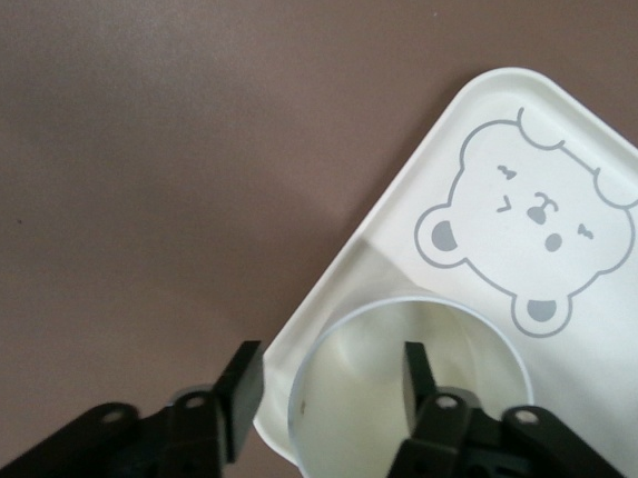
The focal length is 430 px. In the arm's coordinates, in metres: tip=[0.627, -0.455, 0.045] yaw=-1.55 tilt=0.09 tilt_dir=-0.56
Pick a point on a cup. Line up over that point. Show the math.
Cup: pixel (346, 402)
Going straight down, the gripper lands at: (333, 344)
Offset right in the picture ≈ 0.006 m
Offset up in the picture ≈ -0.022 m
Picture right, in the arm's axes = (cos(yaw), sin(yaw)) = (cos(-1.55), sin(-1.55)) = (0.021, -1.000)
Picture up, in the arm's axes = (-sin(yaw), cos(yaw)) = (1.000, 0.021)
Move = offset right × picture right + offset up × picture up = 0.006 × (0.021, -1.000) + (-0.022) × (1.000, 0.021) = (-0.022, -0.006) m
Target = tip + move = (0.627, -0.455) + (-0.022, -0.006) = (0.605, -0.461) m
Distance to move = √((-0.022)² + (-0.006)²) = 0.023 m
Already lined up (within 0.02 m)? 0.023 ≥ 0.02, so no
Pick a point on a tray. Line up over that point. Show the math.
Tray: pixel (524, 213)
Going straight down, the gripper lands at: (333, 344)
Offset right in the picture ≈ 0.097 m
Offset up in the picture ≈ 0.060 m
Picture right, in the arm's axes = (cos(yaw), sin(yaw)) = (cos(-1.55), sin(-1.55)) = (0.021, -1.000)
Picture up, in the arm's axes = (-sin(yaw), cos(yaw)) = (1.000, 0.021)
Move = offset right × picture right + offset up × picture up = 0.097 × (0.021, -1.000) + 0.060 × (1.000, 0.021) = (0.062, -0.096) m
Target = tip + move = (0.627, -0.455) + (0.062, -0.096) = (0.689, -0.551) m
Distance to move = √(0.062² + (-0.096)²) = 0.114 m
Already lined up (within 0.02 m)? 0.114 ≥ 0.02, so no
